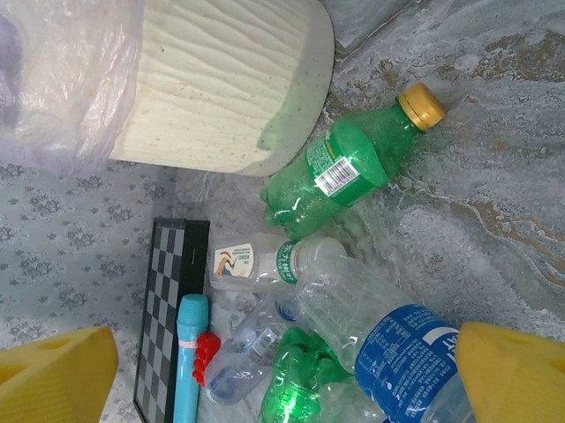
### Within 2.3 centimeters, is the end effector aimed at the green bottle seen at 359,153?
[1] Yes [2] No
2

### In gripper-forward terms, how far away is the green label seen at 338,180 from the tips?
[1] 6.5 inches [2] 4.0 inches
1

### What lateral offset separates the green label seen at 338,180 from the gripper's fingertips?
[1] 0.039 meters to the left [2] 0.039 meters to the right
2

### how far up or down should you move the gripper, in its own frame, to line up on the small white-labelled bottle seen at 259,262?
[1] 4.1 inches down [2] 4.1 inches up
1

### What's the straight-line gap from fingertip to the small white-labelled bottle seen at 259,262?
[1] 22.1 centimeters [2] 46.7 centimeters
1

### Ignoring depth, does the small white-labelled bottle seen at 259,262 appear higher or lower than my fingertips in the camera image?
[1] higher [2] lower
1

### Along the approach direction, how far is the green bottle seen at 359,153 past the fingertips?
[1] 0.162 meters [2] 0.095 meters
1

